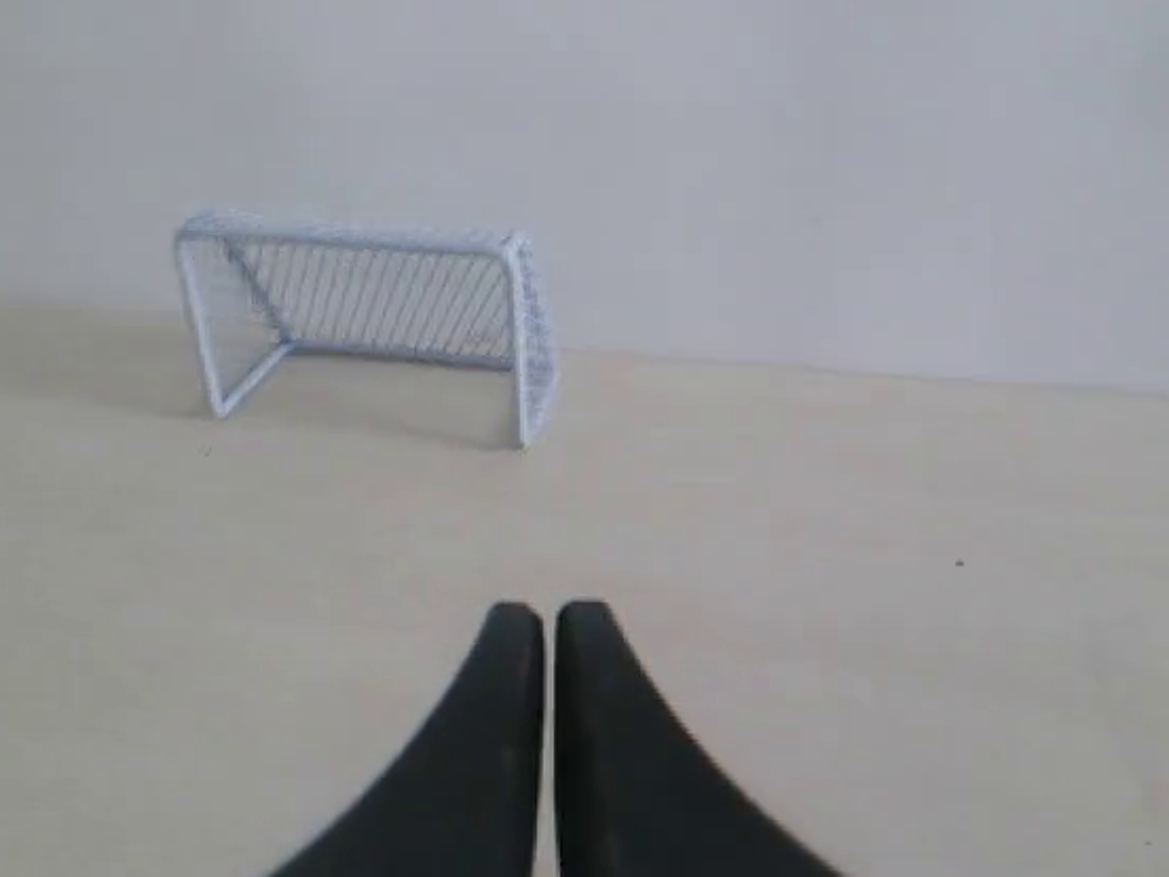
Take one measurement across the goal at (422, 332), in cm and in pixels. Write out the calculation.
Actual size ≈ 21.7 cm
Edges: (189, 315), (552, 342)
Size in pixels = √((552 − 189)² + (342 − 315)²) = 364 px
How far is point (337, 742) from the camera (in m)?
0.432
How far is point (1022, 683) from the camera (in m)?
0.443
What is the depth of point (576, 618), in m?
0.113
